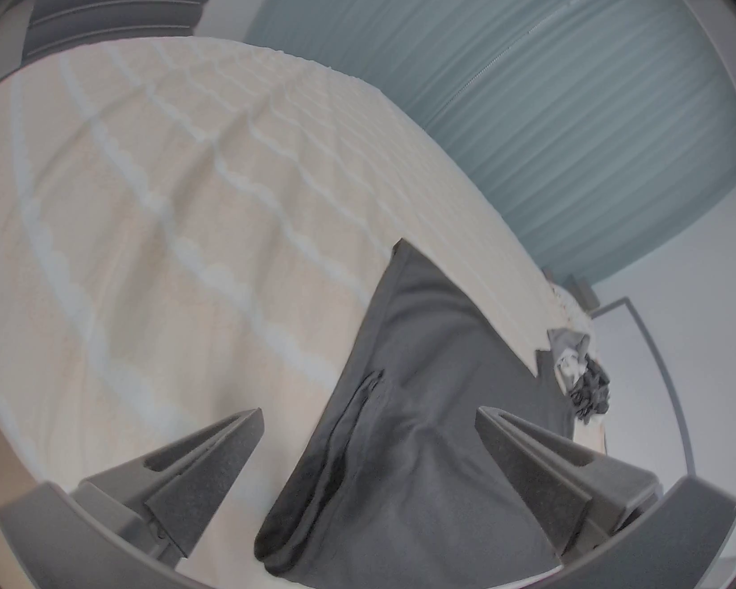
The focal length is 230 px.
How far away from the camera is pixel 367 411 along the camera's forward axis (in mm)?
140

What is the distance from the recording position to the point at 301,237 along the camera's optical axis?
18.0cm

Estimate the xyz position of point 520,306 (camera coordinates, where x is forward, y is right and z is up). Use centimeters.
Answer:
(52.0, 38.4, -2.8)

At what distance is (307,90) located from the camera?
367 millimetres

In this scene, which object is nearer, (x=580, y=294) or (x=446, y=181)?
(x=446, y=181)

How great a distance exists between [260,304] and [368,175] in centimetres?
26.2

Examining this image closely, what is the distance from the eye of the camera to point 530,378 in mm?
348

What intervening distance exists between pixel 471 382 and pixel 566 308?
1.324 m

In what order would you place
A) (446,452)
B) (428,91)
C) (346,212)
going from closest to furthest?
(446,452), (346,212), (428,91)

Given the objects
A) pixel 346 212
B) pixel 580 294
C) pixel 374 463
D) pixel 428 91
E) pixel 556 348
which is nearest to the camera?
pixel 374 463

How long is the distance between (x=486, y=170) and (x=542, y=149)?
0.388 m

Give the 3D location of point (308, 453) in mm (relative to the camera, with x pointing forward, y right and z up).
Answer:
(107, -32, -85)

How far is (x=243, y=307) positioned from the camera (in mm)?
125

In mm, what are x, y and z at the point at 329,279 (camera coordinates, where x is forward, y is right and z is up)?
(178, -30, 11)

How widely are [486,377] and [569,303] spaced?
1.326 metres

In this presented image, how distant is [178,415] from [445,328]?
0.235m

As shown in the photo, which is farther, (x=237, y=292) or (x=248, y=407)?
(x=237, y=292)

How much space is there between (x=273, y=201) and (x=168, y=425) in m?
0.171

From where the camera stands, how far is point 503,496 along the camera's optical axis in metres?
0.178

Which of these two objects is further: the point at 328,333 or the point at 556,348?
the point at 556,348

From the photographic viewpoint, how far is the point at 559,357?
54.0 centimetres

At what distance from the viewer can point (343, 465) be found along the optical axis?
0.113 m

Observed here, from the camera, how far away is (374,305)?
194mm
